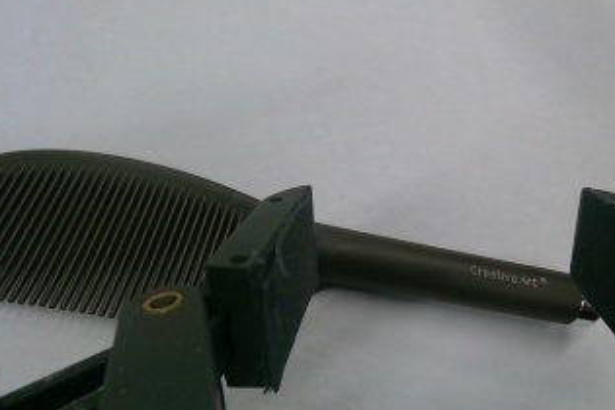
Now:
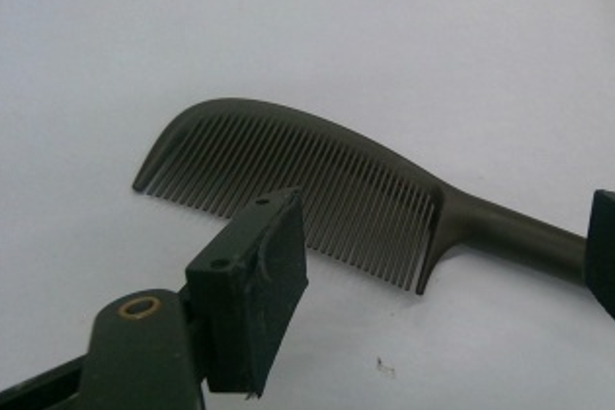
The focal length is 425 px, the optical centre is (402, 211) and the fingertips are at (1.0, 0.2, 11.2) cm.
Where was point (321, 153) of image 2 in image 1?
[143, 203]
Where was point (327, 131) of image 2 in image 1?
[148, 176]
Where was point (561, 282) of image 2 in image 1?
[446, 305]
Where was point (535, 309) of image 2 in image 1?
[415, 337]
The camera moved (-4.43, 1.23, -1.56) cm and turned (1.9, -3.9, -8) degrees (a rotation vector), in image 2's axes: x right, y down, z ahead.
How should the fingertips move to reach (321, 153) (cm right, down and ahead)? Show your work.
In image 1: (143, 203)
Lens distortion: small
With the camera's turn undone = (143, 203) rotated by (-1.9, 3.9, 8) degrees = (184, 184)
Disparity in x = 184 − 321 = -137 px
Pixels from centre = 184 − 402 = -218 px
Depth = (focal length × move right − pixels from centre × move ahead) / disparity = (425 × (-4.43) − (-218) × (-1.56)) / (-137) = (-1882.75 − 340.08) / (-137) = -2222.83 / (-137) = 16.2 cm
Right of the camera = (x − centre x) × depth / focal length = (321 − 402) × 16.2 / 425 = -3.1 cm
Down from the camera = (y − centre y) × depth / focal length = (153 − 211) × 16.2 / 425 = -2.2 cm
Offset = (right, down, depth) − fingertips = (-3.1, -2.2, 16.2) − (1.0, 0.2, 11.2) = (-4.1, -2.4, 5.0) cm
Would closing now pinch that exact spot? no
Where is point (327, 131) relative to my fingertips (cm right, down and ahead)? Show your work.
In image 1: (148, 176)
Lens distortion: small
With the camera's turn undone = (148, 176) rotated by (-1.9, 3.9, 8) degrees = (192, 160)
Disparity in x = 192 − 327 = -135 px
Pixels from centre = 192 − 402 = -210 px
Depth = (focal length × move right − pixels from centre × move ahead) / disparity = (425 × (-4.43) − (-210) × (-1.56)) / (-135) = (-1882.75 − 327.6) / (-135) = -2210.35 / (-135) = 16.4 cm
Right of the camera = (x − centre x) × depth / focal length = (327 − 402) × 16.4 / 425 = -2.9 cm
Down from the camera = (y − centre y) × depth / focal length = (131 − 211) × 16.4 / 425 = -3.1 cm
Offset = (right, down, depth) − fingertips = (-2.9, -3.1, 16.4) − (1.0, 0.2, 11.2) = (-3.9, -3.3, 5.2) cm
Would closing now pinch that exact spot? no
